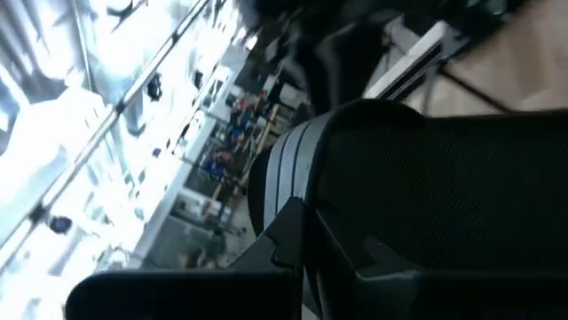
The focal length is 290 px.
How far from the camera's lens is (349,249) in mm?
67

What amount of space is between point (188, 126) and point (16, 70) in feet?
6.828

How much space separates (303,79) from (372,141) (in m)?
0.155

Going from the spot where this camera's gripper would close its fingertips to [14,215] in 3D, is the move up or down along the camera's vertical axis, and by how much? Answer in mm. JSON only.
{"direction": "down", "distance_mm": 505}

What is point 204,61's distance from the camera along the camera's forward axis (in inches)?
174.38

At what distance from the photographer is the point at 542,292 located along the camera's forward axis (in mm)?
34

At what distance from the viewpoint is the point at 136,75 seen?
144.19 inches

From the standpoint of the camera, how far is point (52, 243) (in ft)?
11.570

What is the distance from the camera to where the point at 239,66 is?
4518 mm

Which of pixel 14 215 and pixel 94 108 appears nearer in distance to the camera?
pixel 14 215

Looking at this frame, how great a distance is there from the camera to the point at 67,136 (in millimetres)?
3140

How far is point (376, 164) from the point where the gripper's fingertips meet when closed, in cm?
5.4

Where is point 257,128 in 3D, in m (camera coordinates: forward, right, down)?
(4.492, -0.437, -0.528)

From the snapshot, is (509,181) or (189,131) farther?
(189,131)

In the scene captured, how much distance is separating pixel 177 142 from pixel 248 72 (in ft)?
5.014

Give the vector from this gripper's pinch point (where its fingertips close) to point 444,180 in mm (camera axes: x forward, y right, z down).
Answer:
(30, 67, -10)

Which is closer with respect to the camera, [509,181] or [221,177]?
[509,181]

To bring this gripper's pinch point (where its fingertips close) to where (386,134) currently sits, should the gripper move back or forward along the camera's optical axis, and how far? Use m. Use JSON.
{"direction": "forward", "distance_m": 0.042}

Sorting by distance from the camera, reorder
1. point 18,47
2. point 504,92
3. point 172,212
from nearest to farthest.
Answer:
point 504,92
point 18,47
point 172,212

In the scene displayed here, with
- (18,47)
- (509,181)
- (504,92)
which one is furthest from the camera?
(18,47)

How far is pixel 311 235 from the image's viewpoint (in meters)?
0.093

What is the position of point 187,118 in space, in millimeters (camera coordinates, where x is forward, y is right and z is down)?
(4377, -1496, -666)

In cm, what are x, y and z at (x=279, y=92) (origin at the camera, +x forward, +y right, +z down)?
(452.8, -10.6, -109.1)

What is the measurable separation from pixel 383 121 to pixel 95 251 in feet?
15.894

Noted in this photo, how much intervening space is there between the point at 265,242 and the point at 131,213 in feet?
15.557

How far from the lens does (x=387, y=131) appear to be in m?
0.152

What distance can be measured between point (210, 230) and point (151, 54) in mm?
2604
